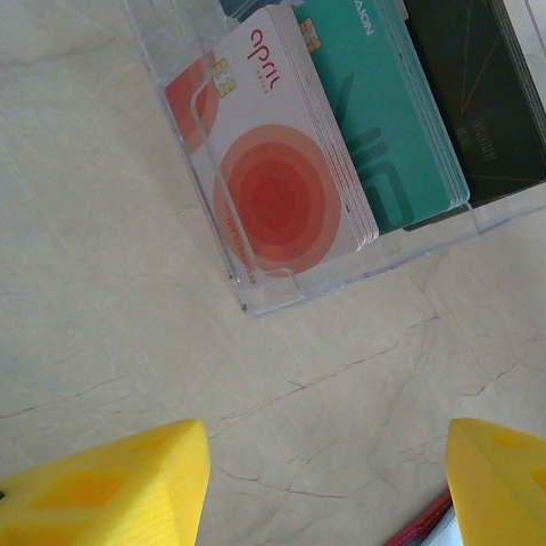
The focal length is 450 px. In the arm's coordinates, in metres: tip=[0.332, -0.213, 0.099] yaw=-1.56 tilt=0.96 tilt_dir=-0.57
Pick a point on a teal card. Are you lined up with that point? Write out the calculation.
Teal card: pixel (394, 133)
Spot straight below the gripper: (180, 432)
Gap right in the image ≈ 0.038 m
Gap up in the image ≈ 0.096 m
Image right, in the arm's axes = (cos(yaw), sin(yaw)) = (cos(-1.56), sin(-1.56)) = (0.011, -1.000)
Image up, in the arm's axes = (-sin(yaw), cos(yaw)) = (1.000, 0.011)
Move = gap right · image right + gap up · image up = 0.038 · (0.011, -1.000) + 0.096 · (1.000, 0.011) = (0.096, -0.037) m
New position = tip + move = (0.332, -0.213) + (0.096, -0.037) = (0.428, -0.250) m
Distance to move = √(0.096² + (-0.037)²) = 0.103 m
Lined up (within 0.02 m)? 0.103 ≥ 0.02, so no
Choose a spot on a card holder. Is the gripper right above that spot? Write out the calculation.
Card holder: pixel (176, 31)
Spot straight below the gripper: (180, 432)
Gap right in the image ≈ -0.019 m
Gap up in the image ≈ 0.154 m
Image right, in the arm's axes = (cos(yaw), sin(yaw)) = (cos(-1.56), sin(-1.56)) = (0.011, -1.000)
Image up, in the arm's axes = (-sin(yaw), cos(yaw)) = (1.000, 0.011)
Move = gap right · image right + gap up · image up = -0.019 · (0.011, -1.000) + 0.154 · (1.000, 0.011) = (0.154, 0.021) m
New position = tip + move = (0.332, -0.213) + (0.154, 0.021) = (0.486, -0.192) m
Distance to move = √(0.154² + 0.021²) = 0.155 m
Lined up (within 0.02 m)? 0.155 ≥ 0.02, so no
